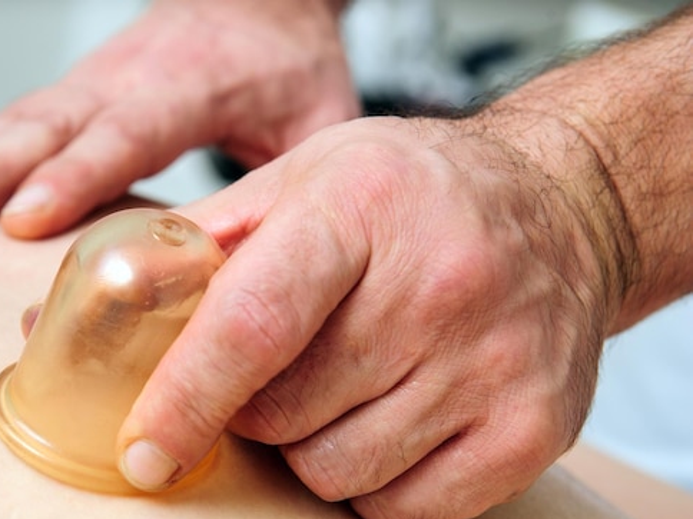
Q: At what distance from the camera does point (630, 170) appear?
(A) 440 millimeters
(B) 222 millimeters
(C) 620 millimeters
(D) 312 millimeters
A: A
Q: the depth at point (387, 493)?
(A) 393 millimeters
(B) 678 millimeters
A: A
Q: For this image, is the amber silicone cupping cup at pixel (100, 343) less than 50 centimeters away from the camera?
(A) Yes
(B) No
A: A
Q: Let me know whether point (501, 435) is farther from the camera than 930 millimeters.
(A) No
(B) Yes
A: A
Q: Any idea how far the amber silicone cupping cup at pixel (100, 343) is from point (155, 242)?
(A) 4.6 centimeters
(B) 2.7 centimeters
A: B
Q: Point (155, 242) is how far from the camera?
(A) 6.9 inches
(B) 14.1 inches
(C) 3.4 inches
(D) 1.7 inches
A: B
